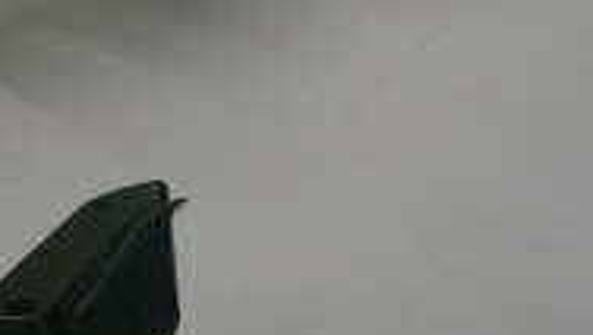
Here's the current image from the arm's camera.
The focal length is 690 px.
Which one's further back, point <294, 17> or point <52, 175>?
Answer: point <294, 17>
Estimate depth: point <301, 93>. (in centimetres) Roughly is fine.
Answer: 28
What's the range from the camera to point <317, 93>? (in centimetres) Roughly is fine.
Answer: 28
